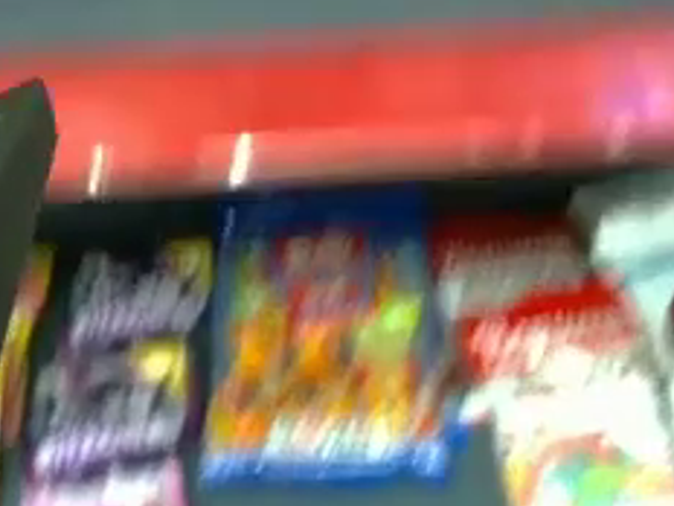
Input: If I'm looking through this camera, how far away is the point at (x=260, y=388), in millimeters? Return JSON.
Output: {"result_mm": 646}
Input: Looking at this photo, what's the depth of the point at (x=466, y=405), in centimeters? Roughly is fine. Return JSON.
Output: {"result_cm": 66}
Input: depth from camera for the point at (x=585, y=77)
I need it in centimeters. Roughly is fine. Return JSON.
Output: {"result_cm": 31}
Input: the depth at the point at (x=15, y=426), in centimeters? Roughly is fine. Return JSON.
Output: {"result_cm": 66}
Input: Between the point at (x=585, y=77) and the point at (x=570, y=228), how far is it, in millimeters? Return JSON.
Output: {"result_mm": 461}
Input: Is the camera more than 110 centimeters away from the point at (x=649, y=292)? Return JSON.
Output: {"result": false}
